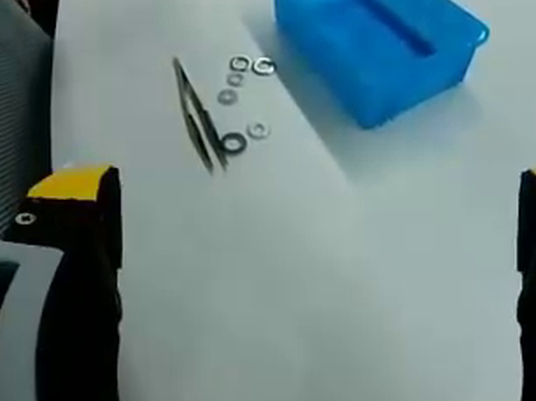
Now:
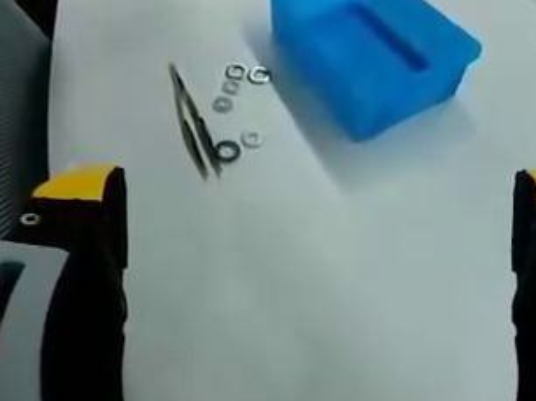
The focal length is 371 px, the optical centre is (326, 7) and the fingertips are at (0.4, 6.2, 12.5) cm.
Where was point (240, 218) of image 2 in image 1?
[246, 210]
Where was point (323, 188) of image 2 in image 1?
[331, 178]
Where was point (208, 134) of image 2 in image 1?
[213, 126]
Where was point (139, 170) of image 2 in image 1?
[138, 167]
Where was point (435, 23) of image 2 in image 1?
[441, 9]
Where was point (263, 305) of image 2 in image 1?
[271, 300]
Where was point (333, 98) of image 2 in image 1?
[340, 87]
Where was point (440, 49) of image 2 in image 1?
[447, 35]
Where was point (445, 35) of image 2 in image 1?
[452, 21]
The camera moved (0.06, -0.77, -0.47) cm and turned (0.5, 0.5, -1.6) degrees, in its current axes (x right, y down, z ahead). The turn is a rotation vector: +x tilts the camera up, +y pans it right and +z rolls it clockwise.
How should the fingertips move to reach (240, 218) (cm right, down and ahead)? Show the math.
Match in image 1: (246, 210)
Lens distortion: too large to triangulate
Depth ≈ 19.8 cm
Right of the camera ≈ -5.3 cm
Down from the camera ≈ 13.0 cm
From the fingertips = (right, down, depth) − fingertips = (-5.3, 13.0, 19.8) − (0.4, 6.2, 12.5) = (-5.7, 6.8, 7.3) cm
Between the fingers? no
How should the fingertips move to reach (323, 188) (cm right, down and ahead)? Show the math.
Match in image 1: (331, 178)
Lens distortion: too large to triangulate
Depth ≈ 22.3 cm
Right of the camera ≈ -0.2 cm
Down from the camera ≈ 11.9 cm
From the fingertips = (right, down, depth) − fingertips = (-0.2, 11.9, 22.3) − (0.4, 6.2, 12.5) = (-0.6, 5.7, 9.8) cm
Between the fingers? no
